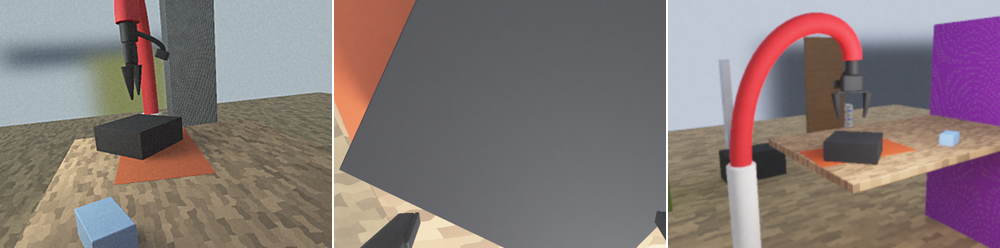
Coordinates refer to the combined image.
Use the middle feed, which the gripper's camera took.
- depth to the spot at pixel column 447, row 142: 189 mm
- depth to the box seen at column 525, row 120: 182 mm
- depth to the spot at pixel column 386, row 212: 300 mm
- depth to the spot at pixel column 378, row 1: 228 mm
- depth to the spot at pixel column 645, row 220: 206 mm
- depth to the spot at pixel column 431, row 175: 198 mm
